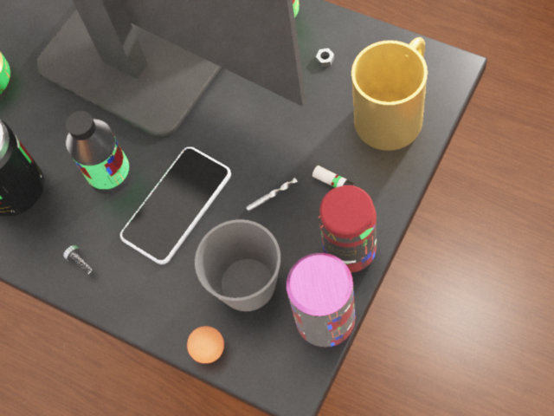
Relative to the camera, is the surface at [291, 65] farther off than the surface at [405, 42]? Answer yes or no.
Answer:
no
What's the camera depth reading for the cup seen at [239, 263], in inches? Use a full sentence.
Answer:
The camera depth at the cup seen at [239, 263] is 41.4 in.
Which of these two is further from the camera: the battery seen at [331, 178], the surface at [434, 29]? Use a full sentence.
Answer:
Checking the battery seen at [331, 178] against the surface at [434, 29], the farther from the camera turns out to be the surface at [434, 29].
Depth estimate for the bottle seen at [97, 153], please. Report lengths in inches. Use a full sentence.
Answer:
In this image, the depth of the bottle seen at [97, 153] is roughly 40.4 in.
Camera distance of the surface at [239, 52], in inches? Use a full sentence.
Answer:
The distance from the camera to the surface at [239, 52] is 39.1 in.
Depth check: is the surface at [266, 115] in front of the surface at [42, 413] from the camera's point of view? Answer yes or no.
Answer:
yes
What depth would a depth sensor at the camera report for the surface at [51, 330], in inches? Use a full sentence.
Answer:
The surface at [51, 330] lies at roughly 75.4 in from the camera.
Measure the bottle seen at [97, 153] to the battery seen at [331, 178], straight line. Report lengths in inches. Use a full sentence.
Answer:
The Euclidean distance from the bottle seen at [97, 153] to the battery seen at [331, 178] measures 10.6 in.
